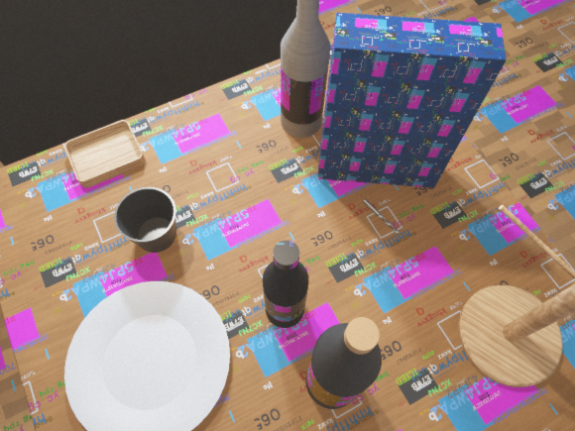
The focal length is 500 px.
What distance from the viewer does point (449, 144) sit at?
0.744 metres

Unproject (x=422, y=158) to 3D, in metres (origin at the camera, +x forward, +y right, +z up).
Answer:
(0.782, 0.212, 0.090)

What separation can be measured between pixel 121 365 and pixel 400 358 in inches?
15.94

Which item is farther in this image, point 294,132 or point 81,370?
point 294,132

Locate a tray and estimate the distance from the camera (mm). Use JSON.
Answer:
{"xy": [104, 154], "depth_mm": 882}

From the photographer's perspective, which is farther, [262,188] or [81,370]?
[262,188]

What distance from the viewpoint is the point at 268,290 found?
0.630m

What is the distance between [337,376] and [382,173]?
406mm

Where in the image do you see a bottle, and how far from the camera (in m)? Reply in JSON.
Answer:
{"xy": [344, 363], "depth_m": 0.504}

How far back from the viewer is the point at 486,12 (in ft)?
6.552

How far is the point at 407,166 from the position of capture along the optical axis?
80.9 cm

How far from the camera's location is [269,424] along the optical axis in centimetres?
69.5

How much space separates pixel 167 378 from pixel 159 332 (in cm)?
6.9

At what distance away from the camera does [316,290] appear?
780 mm

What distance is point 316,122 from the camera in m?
0.880

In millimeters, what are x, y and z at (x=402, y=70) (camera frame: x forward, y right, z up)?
(615, 141, 178)

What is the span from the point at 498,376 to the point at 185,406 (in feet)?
1.450

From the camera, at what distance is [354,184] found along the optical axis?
86.4 cm
